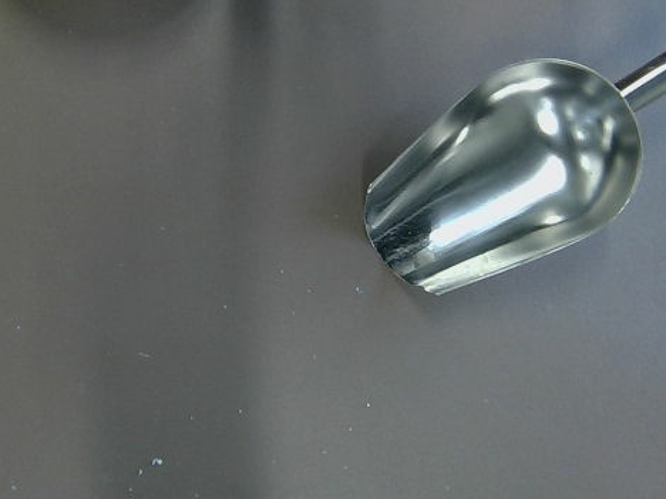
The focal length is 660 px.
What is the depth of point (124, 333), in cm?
36.7
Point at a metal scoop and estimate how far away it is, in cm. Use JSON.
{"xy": [528, 165], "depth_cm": 35.5}
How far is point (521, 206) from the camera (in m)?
0.355
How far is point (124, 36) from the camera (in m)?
0.388
